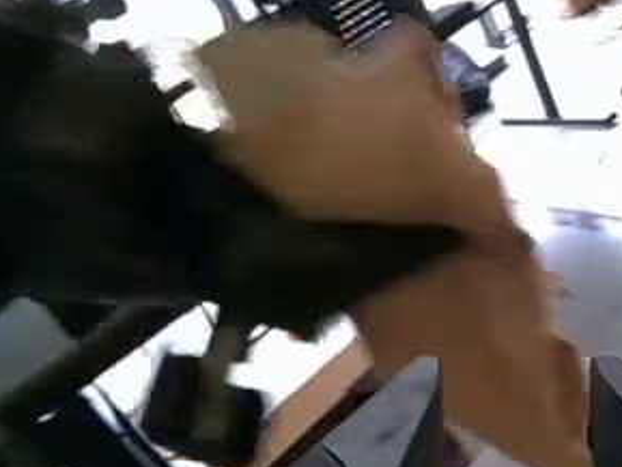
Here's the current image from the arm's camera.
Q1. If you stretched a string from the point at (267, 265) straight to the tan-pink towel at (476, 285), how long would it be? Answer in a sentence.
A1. The distance of the point at (267, 265) from the tan-pink towel at (476, 285) is about 2.9 in.

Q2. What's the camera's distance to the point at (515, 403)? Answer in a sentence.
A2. In camera coordinates, the point at (515, 403) has a depth of 9.7 in.

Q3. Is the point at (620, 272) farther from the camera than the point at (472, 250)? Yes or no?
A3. Yes.

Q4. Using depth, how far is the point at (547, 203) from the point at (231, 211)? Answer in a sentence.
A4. The vector from the point at (547, 203) to the point at (231, 211) has a length of 104.7 in.

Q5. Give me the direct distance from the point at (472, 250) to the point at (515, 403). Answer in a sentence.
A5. Going straight from the point at (472, 250) to the point at (515, 403) covers 2.3 in.

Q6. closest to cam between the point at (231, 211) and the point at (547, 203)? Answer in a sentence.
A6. Of the point at (231, 211) and the point at (547, 203), the shallower in depth is the point at (231, 211).

